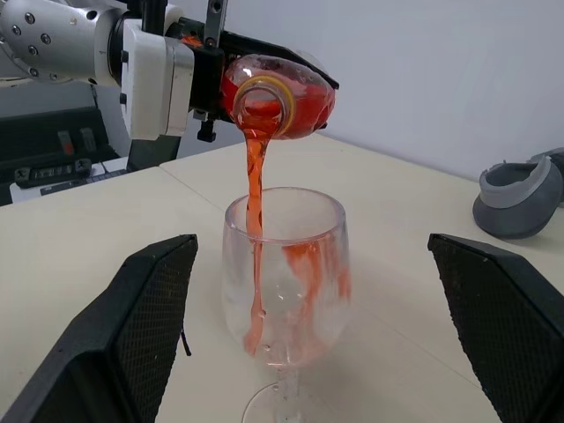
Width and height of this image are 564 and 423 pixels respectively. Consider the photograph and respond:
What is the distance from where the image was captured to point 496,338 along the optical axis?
72 millimetres

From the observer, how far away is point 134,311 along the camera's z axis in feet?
0.205

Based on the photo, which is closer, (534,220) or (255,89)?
(255,89)

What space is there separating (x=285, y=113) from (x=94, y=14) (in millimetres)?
136

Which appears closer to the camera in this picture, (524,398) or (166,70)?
(524,398)

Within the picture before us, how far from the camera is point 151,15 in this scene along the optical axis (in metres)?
0.175

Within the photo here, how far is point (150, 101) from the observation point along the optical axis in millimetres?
177

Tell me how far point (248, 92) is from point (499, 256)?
0.135 metres

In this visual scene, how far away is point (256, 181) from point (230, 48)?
0.077 metres

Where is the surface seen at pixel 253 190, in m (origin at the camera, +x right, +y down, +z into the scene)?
(-0.014, -0.012, 0.203)

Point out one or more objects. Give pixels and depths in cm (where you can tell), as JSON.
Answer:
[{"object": "bottle", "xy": [280, 94], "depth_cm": 17.4}, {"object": "wine glass", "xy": [285, 280]}, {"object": "drink", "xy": [256, 190], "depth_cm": 20.4}]

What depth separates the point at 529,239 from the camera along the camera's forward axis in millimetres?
454

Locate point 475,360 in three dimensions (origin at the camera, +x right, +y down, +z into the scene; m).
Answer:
(0.046, 0.035, 0.081)

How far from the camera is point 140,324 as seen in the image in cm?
6.4

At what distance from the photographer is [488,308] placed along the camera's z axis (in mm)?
75

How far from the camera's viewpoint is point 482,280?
0.077 meters

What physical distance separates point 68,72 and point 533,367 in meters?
0.268
